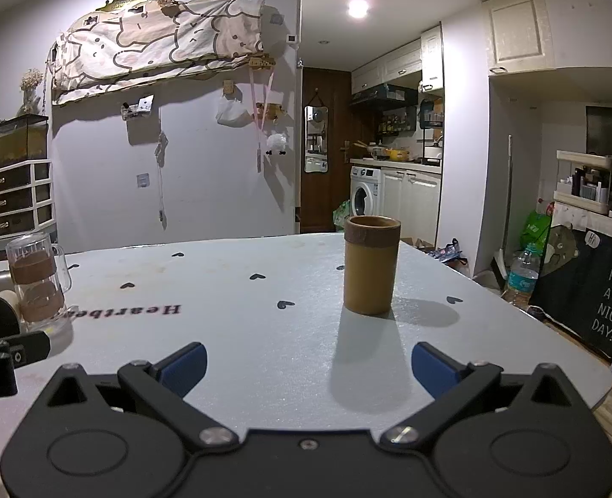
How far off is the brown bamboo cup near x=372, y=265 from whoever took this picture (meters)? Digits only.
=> 0.388
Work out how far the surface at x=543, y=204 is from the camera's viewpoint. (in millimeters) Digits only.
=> 1591
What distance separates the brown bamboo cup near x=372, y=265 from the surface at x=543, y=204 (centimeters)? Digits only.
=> 189.3
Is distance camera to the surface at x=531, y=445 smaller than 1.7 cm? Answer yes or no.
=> No
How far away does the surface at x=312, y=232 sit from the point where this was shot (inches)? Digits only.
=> 143.4
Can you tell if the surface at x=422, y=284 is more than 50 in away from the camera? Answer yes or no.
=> No
